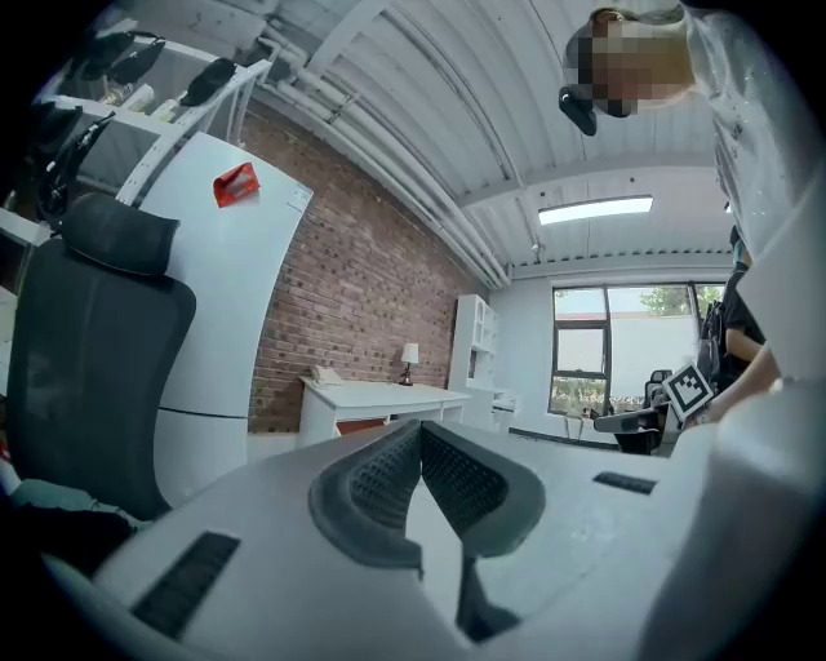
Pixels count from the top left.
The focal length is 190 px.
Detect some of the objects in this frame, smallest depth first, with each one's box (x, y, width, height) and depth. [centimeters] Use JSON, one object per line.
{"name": "white desk", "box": [298, 377, 172, 70], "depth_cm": 85.0}
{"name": "table lamp", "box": [399, 343, 19, 43], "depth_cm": 169.0}
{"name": "white bookshelf", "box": [449, 294, 50, 136], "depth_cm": 231.8}

